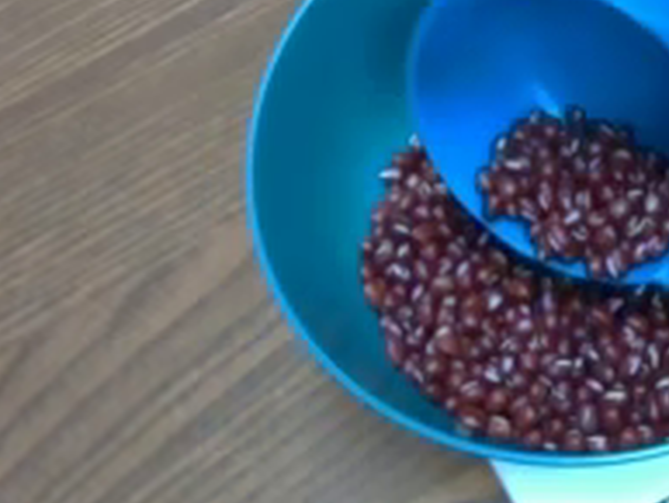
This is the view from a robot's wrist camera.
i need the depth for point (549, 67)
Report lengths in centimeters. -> 28.9
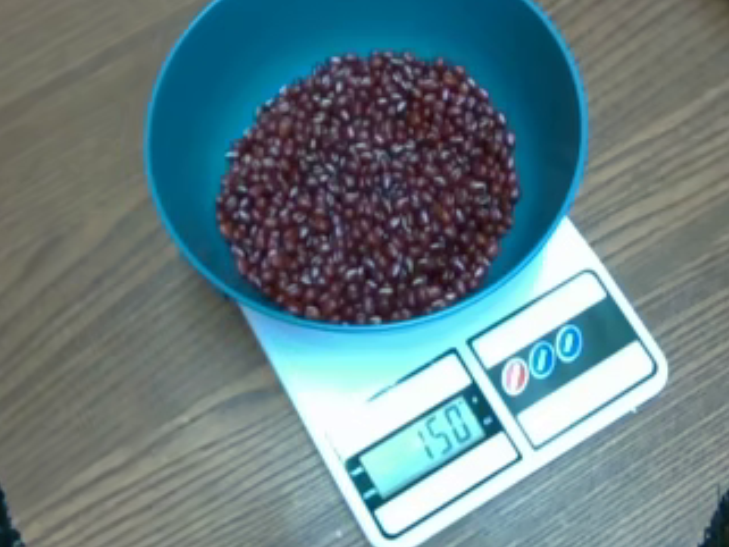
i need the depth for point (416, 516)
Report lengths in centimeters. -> 31.1
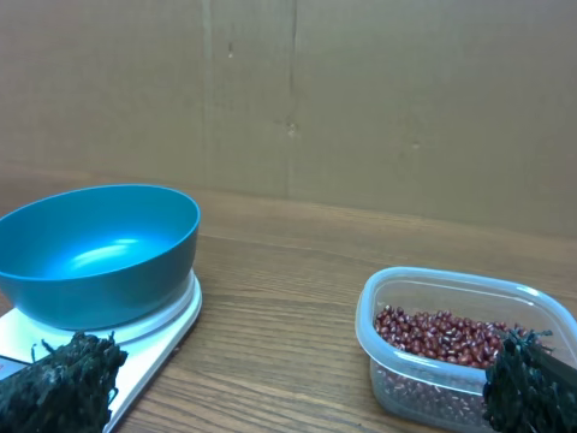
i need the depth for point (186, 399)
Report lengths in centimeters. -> 29.9
